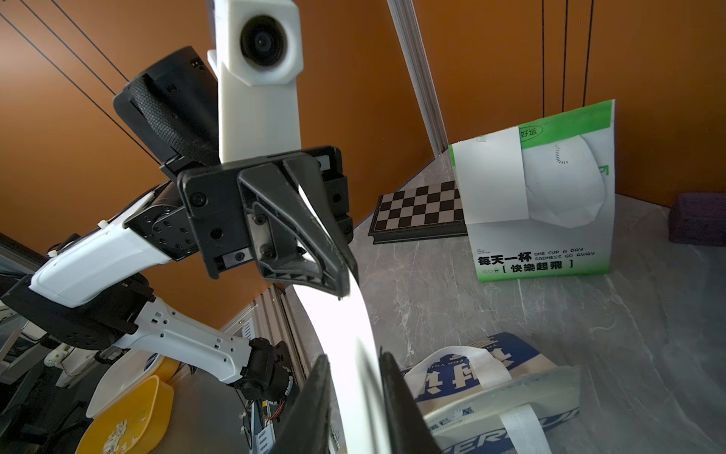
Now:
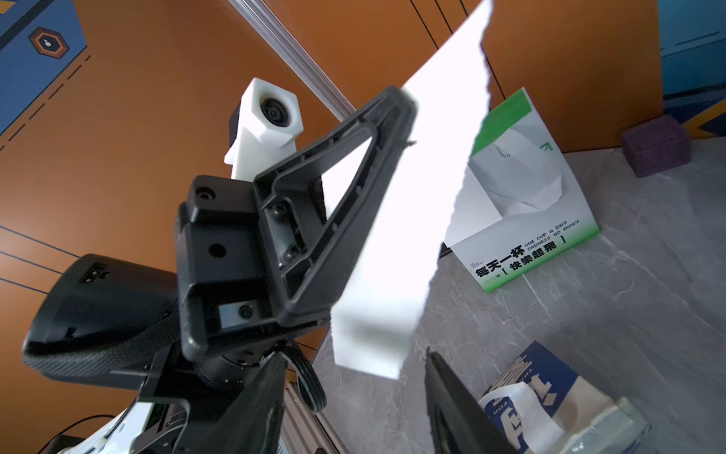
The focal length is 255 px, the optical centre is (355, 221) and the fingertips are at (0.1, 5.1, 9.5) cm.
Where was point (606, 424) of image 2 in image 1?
[553, 378]
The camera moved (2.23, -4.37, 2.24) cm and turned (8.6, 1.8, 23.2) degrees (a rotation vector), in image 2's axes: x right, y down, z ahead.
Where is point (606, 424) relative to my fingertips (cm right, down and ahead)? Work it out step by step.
Same point in image 1: (553, 378)
Lens distortion: small
With the camera's turn undone = (553, 378) rotated by (-8.6, -1.8, -23.2) degrees = (612, 331)
Disparity in y = 331 - 424 = -93 px
Pixels from centre = 331 - 221 = 110 px
Depth = (focal length * move down - pixels from centre * move ahead) / disparity = (255 * (-4.37) - 110 * 2.24) / (-93) = (-1114.35 - 246.4) / (-93) = -1360.75 / (-93) = 14.6 cm
Right of the camera: about 14.4 cm
Down from the camera: about 10.9 cm
From the fingertips = (right, down, depth) - fingertips = (14.4, 10.9, 14.6) - (0.1, 5.1, 9.5) = (14.3, 5.8, 5.1) cm
Between the fingers? no
